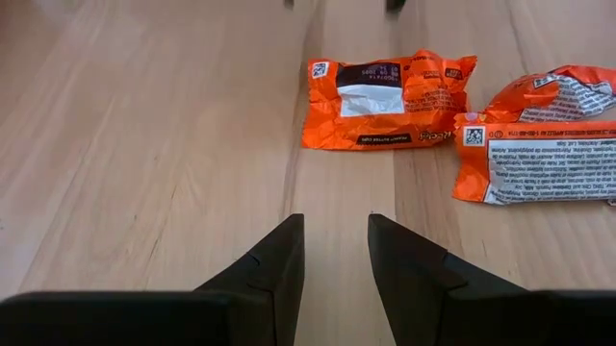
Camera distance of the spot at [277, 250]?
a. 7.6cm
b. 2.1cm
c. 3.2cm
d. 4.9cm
a. 7.6cm
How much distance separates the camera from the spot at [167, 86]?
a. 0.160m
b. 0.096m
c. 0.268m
a. 0.160m
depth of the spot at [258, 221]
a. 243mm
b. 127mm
b. 127mm
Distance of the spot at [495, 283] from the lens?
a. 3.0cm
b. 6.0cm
b. 6.0cm
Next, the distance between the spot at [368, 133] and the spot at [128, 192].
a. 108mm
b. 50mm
a. 108mm
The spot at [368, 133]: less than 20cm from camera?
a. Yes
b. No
a. Yes
